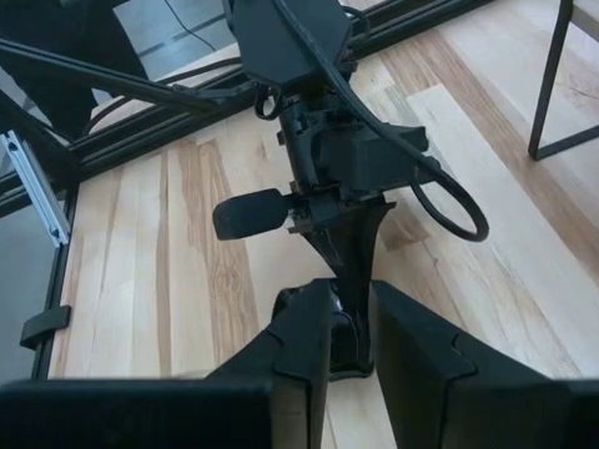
Question: What's the camera depth reading for the surface at (x=293, y=242)?
Answer: Seen from the camera, the surface at (x=293, y=242) lies at a depth of 40.4 centimeters.

Question: From the camera's viewpoint, is the surface at (x=459, y=59) closer in than the surface at (x=392, y=339)?
Answer: No

Question: Give me the range from the camera to the surface at (x=66, y=354).
Answer: The surface at (x=66, y=354) lies at roughly 42.0 centimeters from the camera.

Question: Depth order question: does the surface at (x=414, y=48) come after the surface at (x=340, y=122) going away from the camera?
Answer: Yes

Question: From where this photo was taken, how far away is the surface at (x=504, y=337)?
Answer: The z-distance from the camera to the surface at (x=504, y=337) is 29.3 centimeters.

Question: What's the spatial distance between the surface at (x=392, y=339) and the surface at (x=340, y=122)?
Answer: Between the surface at (x=392, y=339) and the surface at (x=340, y=122), the distance is 21.0 centimeters.

Question: How far apart are the surface at (x=459, y=59) and the surface at (x=504, y=337) in real space, point to point?
Answer: The estimated distance from the surface at (x=504, y=337) to the surface at (x=459, y=59) is 32.8 centimeters.

